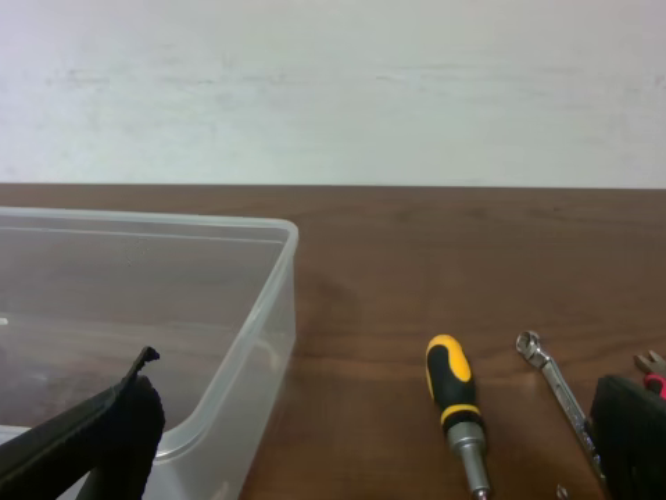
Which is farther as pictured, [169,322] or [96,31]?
[96,31]

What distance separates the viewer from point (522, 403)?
29.3cm

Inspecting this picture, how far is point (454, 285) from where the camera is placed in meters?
0.408

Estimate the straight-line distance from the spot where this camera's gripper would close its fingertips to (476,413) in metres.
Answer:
0.197

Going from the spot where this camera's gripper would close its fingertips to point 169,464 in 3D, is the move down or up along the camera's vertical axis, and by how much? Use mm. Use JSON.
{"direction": "down", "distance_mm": 43}

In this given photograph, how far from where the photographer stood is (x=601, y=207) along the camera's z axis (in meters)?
0.526

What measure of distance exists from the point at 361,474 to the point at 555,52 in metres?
0.495

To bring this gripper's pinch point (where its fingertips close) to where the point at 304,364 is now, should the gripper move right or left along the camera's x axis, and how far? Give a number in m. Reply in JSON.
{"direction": "left", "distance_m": 0.028}

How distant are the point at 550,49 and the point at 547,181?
0.545 ft

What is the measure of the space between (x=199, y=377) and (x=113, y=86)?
1.449ft

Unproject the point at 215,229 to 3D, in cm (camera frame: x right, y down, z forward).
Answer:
(-7.4, -1.3, 29.7)

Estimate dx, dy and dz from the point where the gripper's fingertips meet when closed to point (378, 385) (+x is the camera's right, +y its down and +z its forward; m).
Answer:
(0.024, 0.061, 0.220)

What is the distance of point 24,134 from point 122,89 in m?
0.170

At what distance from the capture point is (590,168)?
0.562 meters

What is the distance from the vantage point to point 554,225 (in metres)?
0.492

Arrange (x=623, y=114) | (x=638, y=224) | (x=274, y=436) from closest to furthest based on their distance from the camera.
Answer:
1. (x=274, y=436)
2. (x=638, y=224)
3. (x=623, y=114)

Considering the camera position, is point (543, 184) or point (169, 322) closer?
point (169, 322)

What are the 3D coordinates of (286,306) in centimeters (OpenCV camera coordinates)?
(-2.8, 3.6, 28.9)

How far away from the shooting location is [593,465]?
0.817 ft

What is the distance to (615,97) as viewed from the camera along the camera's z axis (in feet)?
1.686

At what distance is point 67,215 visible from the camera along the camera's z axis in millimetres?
316

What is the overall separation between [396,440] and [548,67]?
0.460 meters

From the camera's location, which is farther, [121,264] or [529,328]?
[529,328]

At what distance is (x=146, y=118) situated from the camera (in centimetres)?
61.4

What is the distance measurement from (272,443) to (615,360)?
253 mm

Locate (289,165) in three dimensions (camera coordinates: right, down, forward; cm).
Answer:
(-5.7, -11.4, 62.0)

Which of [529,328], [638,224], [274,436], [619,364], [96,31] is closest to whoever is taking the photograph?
[274,436]
